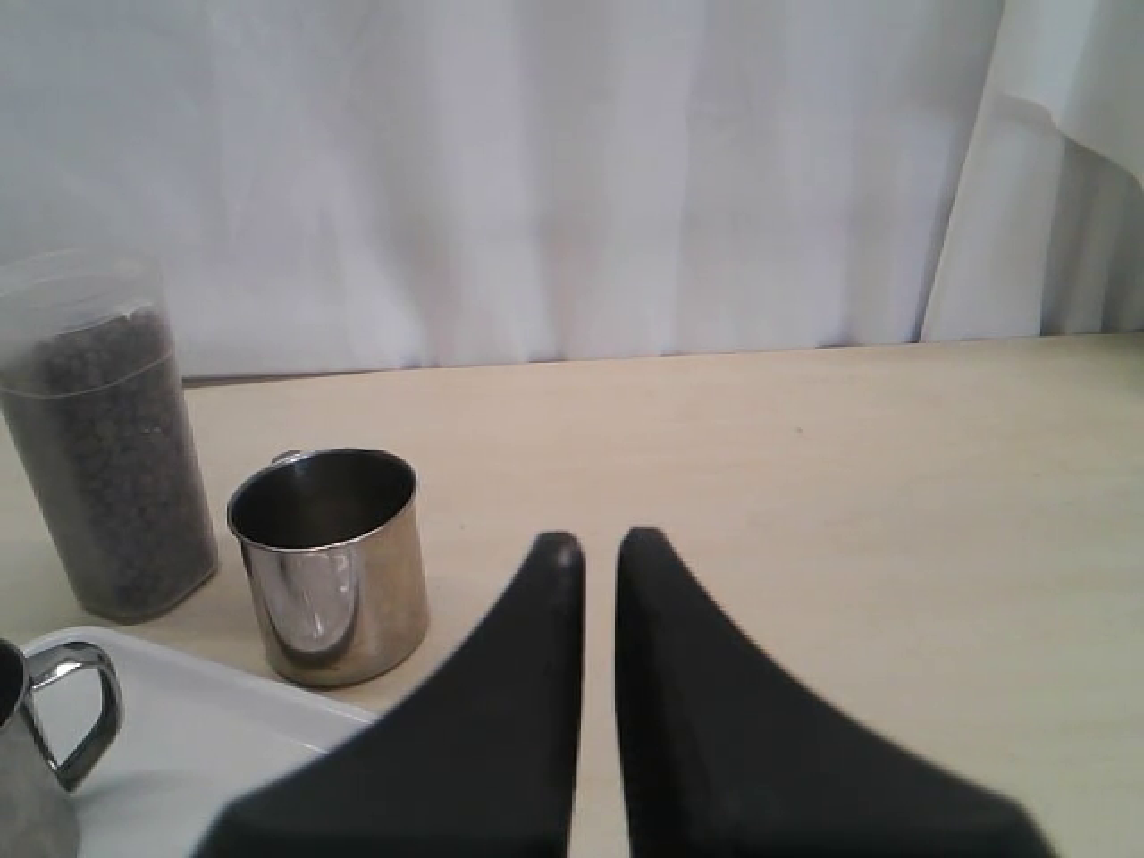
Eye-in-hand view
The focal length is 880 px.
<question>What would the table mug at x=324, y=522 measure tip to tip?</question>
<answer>110 millimetres</answer>
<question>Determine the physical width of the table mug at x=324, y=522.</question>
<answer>76 millimetres</answer>
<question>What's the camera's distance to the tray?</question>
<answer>382 millimetres</answer>
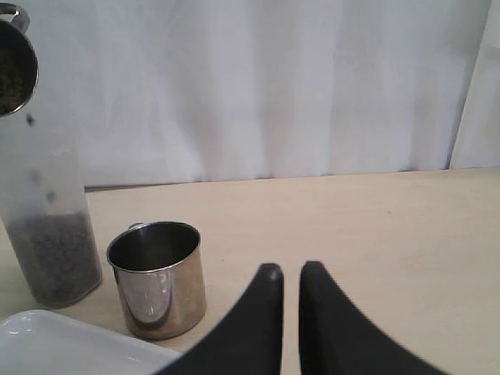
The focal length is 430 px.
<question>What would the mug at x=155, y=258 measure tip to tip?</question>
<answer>109 millimetres</answer>
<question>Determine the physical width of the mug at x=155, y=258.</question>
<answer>75 millimetres</answer>
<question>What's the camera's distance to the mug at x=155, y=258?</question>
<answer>442 millimetres</answer>
